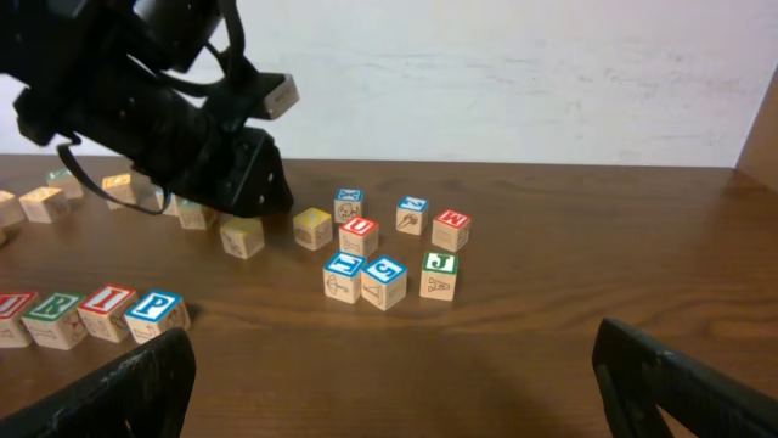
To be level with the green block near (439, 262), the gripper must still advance 23.4 centimetres.
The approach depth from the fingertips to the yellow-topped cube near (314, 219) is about 30.0 centimetres.
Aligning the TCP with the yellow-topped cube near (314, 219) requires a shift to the left.
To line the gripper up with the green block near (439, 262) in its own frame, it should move 4.7 centimetres to the right and 11.2 centimetres down.
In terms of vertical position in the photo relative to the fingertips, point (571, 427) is further down.
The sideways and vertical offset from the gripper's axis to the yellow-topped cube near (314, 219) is 7.6 centimetres to the left and 10.1 centimetres down.
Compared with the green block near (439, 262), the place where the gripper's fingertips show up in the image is lower.
